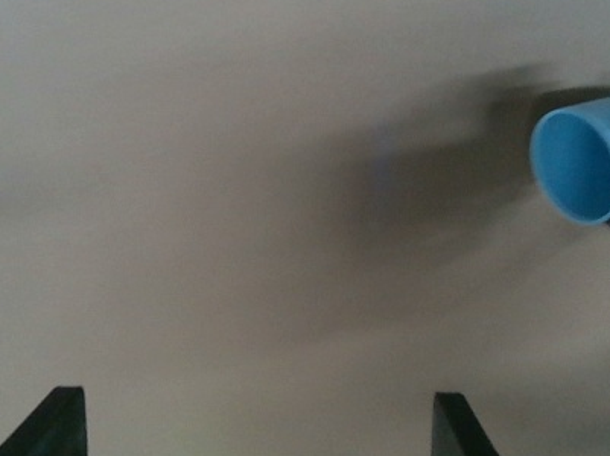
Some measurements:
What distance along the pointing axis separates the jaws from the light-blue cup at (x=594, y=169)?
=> 240 mm
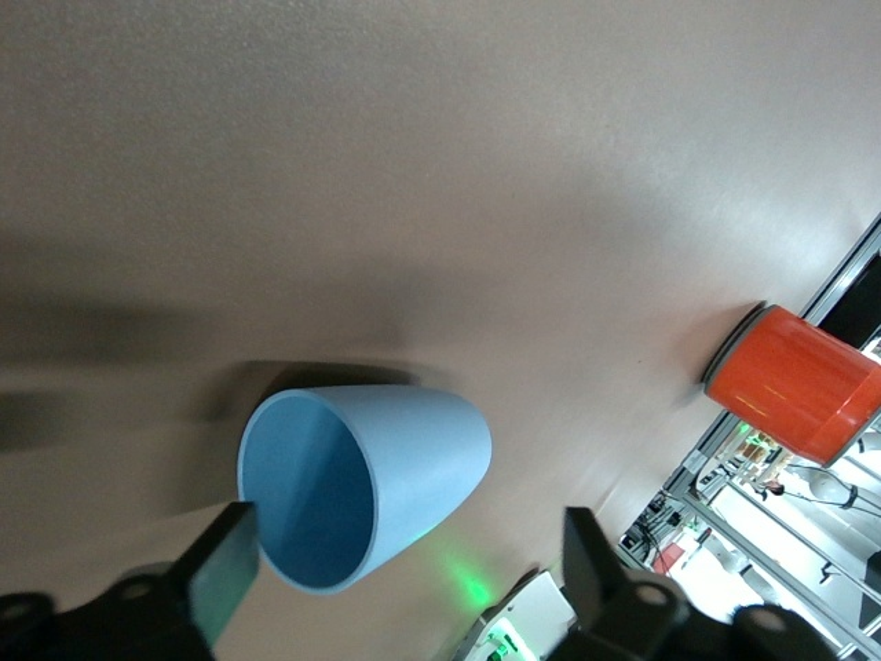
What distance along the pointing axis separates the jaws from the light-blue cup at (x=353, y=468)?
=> 103 mm
